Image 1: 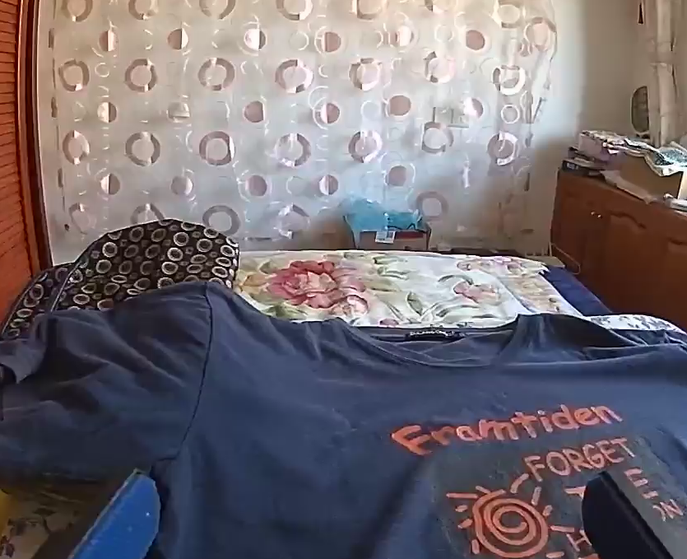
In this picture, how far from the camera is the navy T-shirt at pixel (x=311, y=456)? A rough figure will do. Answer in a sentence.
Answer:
From the viewpoint of this photo, the navy T-shirt at pixel (x=311, y=456) is 31 centimetres away.
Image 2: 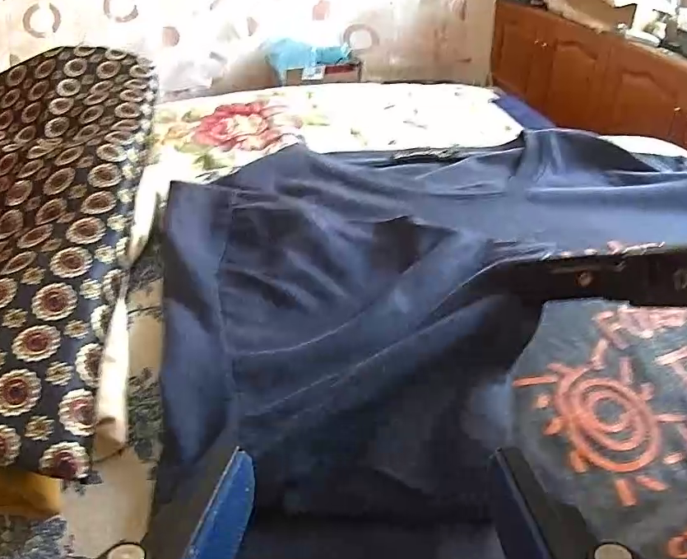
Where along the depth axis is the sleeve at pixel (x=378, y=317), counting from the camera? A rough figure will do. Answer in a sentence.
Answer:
Along the camera's viewing axis, the sleeve at pixel (x=378, y=317) is 23 centimetres out.
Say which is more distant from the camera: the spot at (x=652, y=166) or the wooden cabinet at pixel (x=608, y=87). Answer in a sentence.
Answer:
Of the spot at (x=652, y=166) and the wooden cabinet at pixel (x=608, y=87), the more remote from the camera is the wooden cabinet at pixel (x=608, y=87).
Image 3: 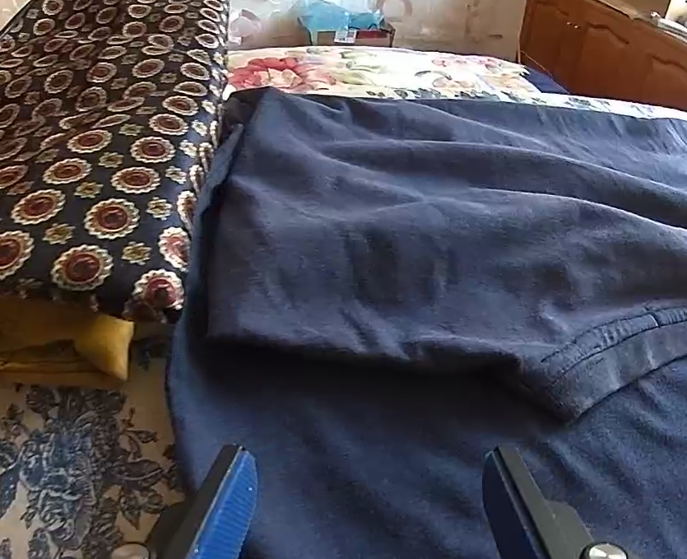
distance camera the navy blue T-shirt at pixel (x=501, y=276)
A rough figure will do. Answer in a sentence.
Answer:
Judging by eye, the navy blue T-shirt at pixel (x=501, y=276) is 19 centimetres from the camera.
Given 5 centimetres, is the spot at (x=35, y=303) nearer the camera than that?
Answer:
no
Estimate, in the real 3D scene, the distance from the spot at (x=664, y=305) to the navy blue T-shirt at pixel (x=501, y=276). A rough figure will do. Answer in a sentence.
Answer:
The actual distance between the spot at (x=664, y=305) and the navy blue T-shirt at pixel (x=501, y=276) is close to 8 centimetres.
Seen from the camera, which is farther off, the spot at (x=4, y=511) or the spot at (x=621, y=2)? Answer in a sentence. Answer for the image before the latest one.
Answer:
Of the spot at (x=4, y=511) and the spot at (x=621, y=2), the more remote from the camera is the spot at (x=621, y=2).
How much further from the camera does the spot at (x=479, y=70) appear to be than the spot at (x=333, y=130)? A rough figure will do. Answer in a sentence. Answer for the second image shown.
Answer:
Behind the spot at (x=333, y=130), at a greater camera distance, sits the spot at (x=479, y=70), by 104 centimetres.
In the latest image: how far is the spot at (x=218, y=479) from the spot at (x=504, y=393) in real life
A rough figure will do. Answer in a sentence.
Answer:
distance from the spot at (x=504, y=393) to the spot at (x=218, y=479) is roughly 10 centimetres
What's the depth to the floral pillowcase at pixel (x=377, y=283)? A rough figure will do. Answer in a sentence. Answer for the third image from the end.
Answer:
The camera sees the floral pillowcase at pixel (x=377, y=283) at a depth of 135 centimetres.
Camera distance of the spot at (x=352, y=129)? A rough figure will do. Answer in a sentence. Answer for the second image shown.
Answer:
Relative to the camera, the spot at (x=352, y=129) sits at a depth of 112 centimetres.
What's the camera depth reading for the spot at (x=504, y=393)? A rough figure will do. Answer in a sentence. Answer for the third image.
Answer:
The estimated depth of the spot at (x=504, y=393) from the camera is 16 centimetres.
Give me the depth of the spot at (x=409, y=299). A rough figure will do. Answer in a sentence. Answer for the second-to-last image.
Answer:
The depth of the spot at (x=409, y=299) is 24 centimetres.
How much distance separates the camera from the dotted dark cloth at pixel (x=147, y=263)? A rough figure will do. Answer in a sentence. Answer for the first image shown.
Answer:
The depth of the dotted dark cloth at pixel (x=147, y=263) is 43 centimetres.
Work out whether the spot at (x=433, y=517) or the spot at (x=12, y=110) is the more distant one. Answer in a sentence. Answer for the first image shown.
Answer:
For the spot at (x=433, y=517) versus the spot at (x=12, y=110), the deeper object is the spot at (x=12, y=110).
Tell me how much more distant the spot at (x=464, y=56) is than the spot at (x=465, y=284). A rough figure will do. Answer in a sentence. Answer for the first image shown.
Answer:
The depth gap between the spot at (x=465, y=284) and the farther spot at (x=464, y=56) is 63 centimetres.
